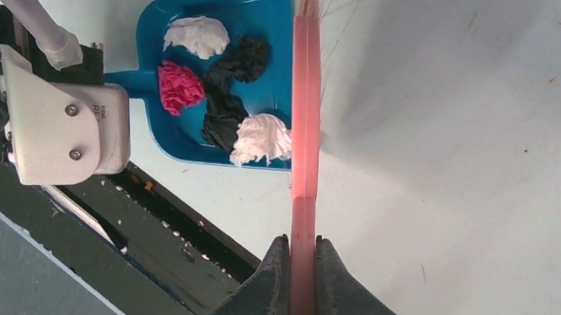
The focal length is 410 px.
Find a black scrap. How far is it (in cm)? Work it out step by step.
Pixel: (241, 64)
Edges: (208, 142), (248, 37)
Size in the image = sqrt((248 - 208)**2 + (142 - 37)**2) = 112 px
Real size ~ 8.4 cm
Depth = focal length * real size / size in the image = 410 * 8.4 / 112 = 30.8 cm
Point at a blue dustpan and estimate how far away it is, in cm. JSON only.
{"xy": [252, 9], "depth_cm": 28.4}
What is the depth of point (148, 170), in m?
0.352
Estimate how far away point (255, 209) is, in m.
0.332
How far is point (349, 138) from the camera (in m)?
0.291
